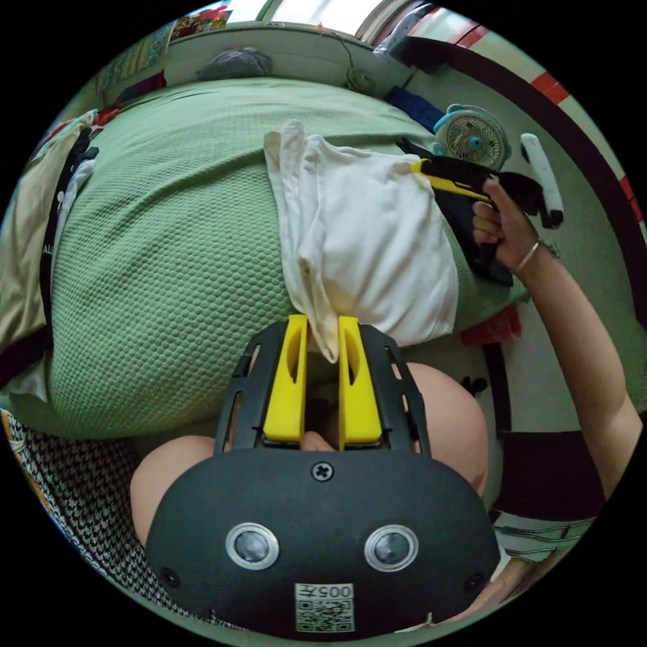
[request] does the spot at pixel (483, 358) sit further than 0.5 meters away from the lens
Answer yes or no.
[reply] yes
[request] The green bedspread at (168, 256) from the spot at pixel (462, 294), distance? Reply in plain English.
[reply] I get 0.460 meters.
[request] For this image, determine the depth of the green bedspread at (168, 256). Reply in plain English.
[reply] Maybe 0.154 meters.
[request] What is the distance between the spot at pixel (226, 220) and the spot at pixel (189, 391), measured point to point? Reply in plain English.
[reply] They're about 0.194 meters apart.
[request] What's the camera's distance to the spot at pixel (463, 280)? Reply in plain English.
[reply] The camera is 0.303 meters from the spot at pixel (463, 280).
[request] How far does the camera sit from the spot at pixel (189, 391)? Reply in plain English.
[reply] About 0.161 meters from the camera.
